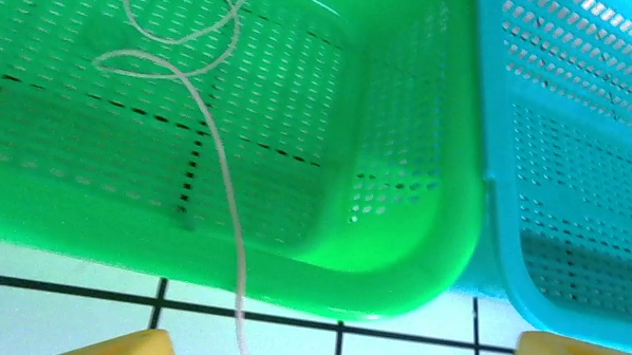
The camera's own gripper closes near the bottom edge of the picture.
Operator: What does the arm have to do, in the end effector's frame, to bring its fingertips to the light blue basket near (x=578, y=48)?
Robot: Go 19.4 cm to the right, 3.2 cm up and 28.9 cm forward.
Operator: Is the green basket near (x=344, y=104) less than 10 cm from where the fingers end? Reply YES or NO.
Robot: NO
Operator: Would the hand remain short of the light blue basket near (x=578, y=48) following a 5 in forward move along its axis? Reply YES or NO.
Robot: YES
